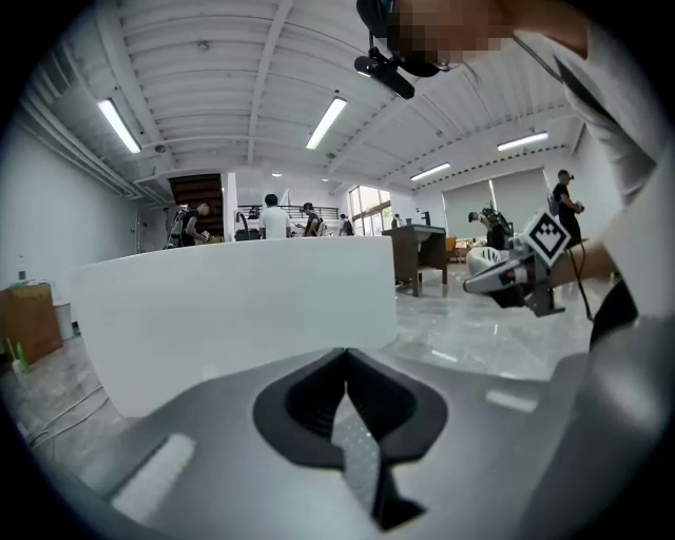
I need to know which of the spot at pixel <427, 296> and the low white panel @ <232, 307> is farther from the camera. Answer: spot at pixel <427, 296>
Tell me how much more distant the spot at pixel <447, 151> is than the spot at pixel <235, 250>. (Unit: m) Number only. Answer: 2.299
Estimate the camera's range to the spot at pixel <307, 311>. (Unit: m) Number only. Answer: 0.543
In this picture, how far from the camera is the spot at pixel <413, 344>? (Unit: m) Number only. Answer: 0.722
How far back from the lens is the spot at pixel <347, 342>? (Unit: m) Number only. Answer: 0.631
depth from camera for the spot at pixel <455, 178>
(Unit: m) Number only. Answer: 3.853
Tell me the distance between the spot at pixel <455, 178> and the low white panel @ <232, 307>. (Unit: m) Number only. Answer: 5.804
